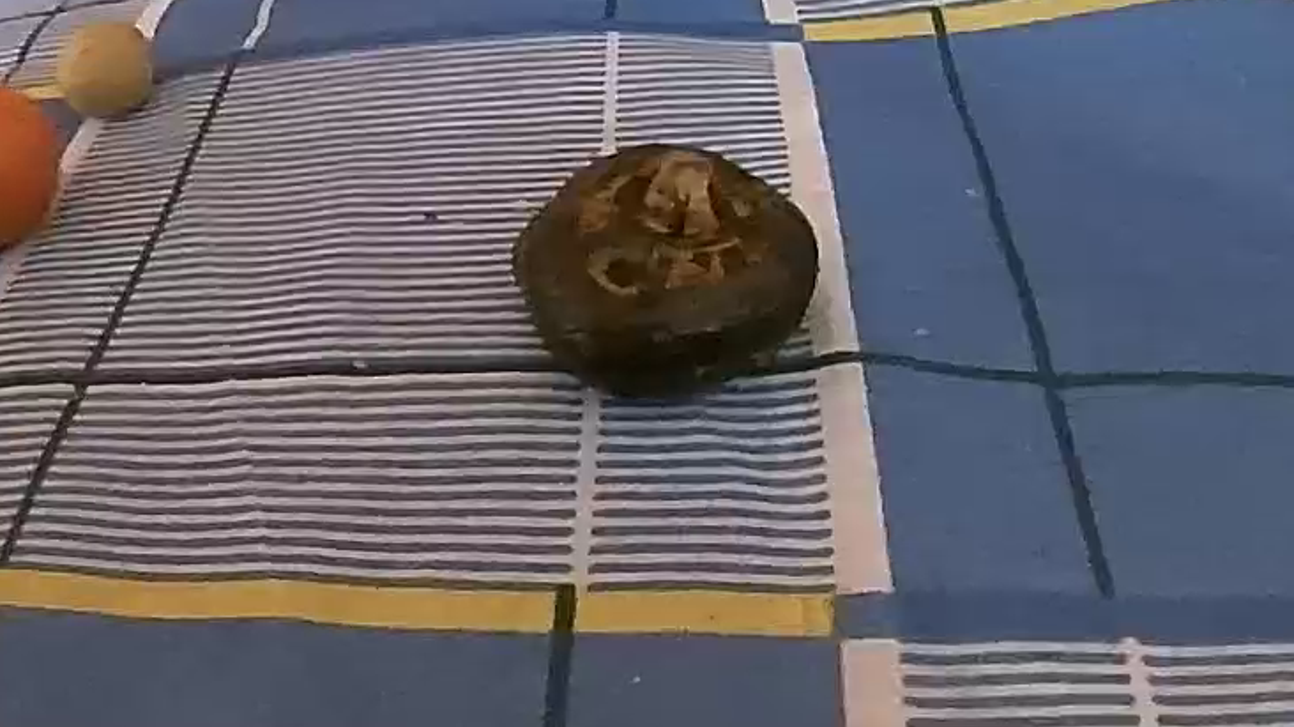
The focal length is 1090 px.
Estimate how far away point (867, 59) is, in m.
0.225
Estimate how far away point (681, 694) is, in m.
0.140
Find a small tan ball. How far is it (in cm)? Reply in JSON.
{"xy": [105, 69], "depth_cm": 23.8}
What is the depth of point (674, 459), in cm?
16.4
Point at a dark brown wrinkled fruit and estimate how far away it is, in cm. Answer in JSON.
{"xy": [667, 269], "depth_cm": 15.9}
